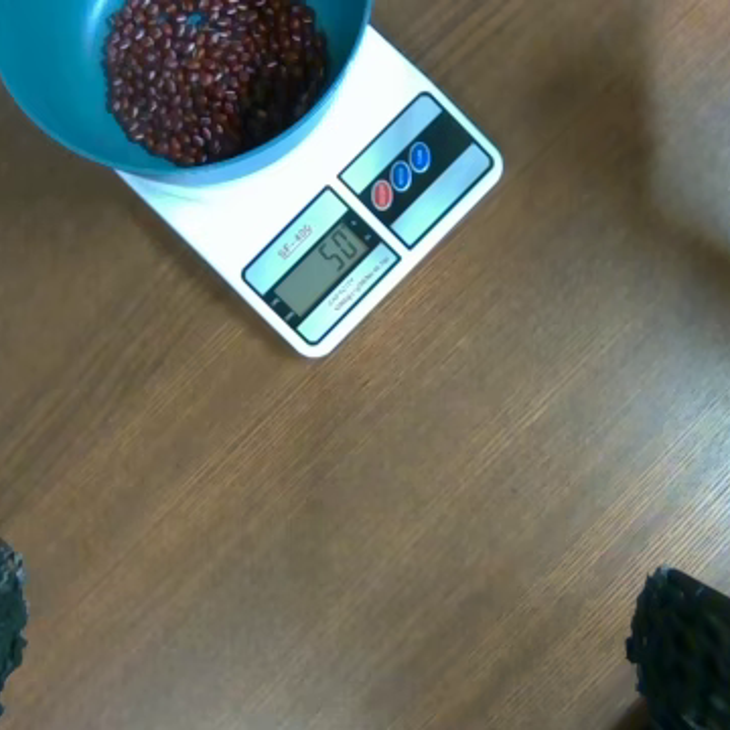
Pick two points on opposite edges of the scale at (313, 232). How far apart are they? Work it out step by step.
True size ≈ 15.3 cm
Edge pixels: (216, 271), (417, 70)
Size in the image = √((417 − 216)² + (271 − 70)²) = 284 px
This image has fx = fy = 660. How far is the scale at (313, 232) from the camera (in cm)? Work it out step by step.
Distance = focal length × true size ÷ size in the image = 660 × 15.3 ÷ 284 = 35.6 cm
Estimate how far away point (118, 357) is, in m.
0.368
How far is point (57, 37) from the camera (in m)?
0.314
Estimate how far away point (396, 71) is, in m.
0.353
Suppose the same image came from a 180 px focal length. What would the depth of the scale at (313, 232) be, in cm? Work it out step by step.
Distance = focal length × true size ÷ size in the image = 180 × 15.3 ÷ 284 = 9.7 cm
